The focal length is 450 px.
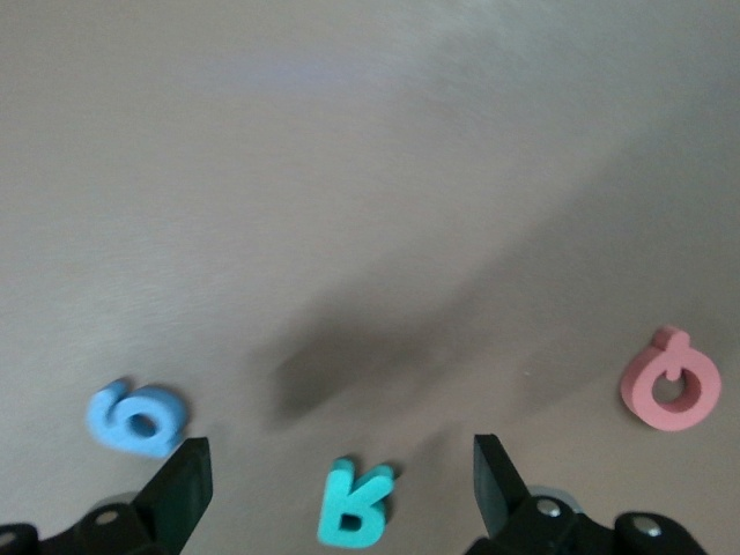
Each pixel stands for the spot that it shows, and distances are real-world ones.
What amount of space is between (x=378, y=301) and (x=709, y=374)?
127 mm

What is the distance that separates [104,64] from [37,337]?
105mm

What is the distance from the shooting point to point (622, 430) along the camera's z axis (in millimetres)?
179

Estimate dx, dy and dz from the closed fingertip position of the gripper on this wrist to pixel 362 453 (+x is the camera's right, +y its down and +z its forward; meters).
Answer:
(0.007, 0.011, 0.016)

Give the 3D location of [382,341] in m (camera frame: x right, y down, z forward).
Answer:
(0.004, 0.024, 0.172)

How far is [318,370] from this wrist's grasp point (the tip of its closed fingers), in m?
0.028

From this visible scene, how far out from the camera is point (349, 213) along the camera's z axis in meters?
0.163

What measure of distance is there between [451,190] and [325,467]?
0.394 ft

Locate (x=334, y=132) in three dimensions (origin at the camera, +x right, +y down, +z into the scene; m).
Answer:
(-0.013, -0.052, 0.158)

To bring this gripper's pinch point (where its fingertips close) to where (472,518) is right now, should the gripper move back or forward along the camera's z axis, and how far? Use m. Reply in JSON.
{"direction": "forward", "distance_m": 0.022}

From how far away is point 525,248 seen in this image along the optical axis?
0.542 ft

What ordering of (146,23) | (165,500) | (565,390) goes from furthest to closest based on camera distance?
(565,390), (146,23), (165,500)

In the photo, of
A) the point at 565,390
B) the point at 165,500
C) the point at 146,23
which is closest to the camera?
the point at 165,500

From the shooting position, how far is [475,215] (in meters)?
0.163

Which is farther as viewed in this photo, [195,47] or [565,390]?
[565,390]

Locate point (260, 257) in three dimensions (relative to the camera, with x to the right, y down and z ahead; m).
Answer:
(-0.041, -0.008, 0.166)

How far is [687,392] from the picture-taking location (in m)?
0.173

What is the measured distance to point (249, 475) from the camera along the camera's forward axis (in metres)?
0.182

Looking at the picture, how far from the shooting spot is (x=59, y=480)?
0.181 metres

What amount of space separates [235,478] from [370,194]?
0.126m

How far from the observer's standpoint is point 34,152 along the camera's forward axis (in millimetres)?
159

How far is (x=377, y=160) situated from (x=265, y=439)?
0.117 m

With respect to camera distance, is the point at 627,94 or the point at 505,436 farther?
the point at 505,436

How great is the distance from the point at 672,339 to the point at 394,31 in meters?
0.148

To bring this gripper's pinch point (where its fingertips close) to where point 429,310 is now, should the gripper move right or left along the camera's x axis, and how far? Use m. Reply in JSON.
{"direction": "right", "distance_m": 0.032}

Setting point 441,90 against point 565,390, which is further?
point 565,390

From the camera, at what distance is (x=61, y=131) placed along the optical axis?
158mm
